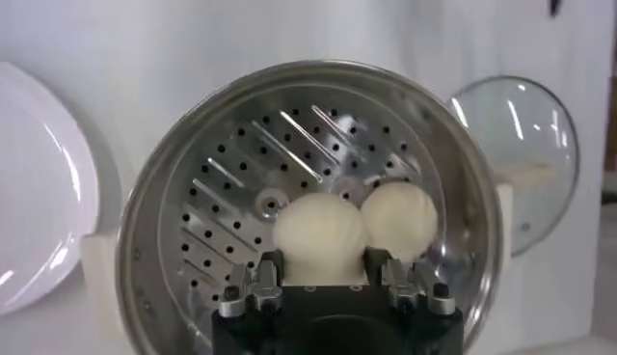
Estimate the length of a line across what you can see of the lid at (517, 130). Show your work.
True span ≈ 26.3 cm
Edges: (495, 77), (557, 223)
Span in pixels = sqrt((557 - 495)^2 + (223 - 77)^2) = 159 px
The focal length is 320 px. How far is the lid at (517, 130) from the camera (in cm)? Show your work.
Distance from the camera = focal length * true span / span in pixels = 320 * 26.3 / 159 = 52.9 cm
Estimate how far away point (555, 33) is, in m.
0.484
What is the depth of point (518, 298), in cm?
54.2
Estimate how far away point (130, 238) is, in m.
0.217
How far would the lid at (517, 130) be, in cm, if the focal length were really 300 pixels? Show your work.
Distance from the camera = focal length * true span / span in pixels = 300 * 26.3 / 159 = 49.6 cm
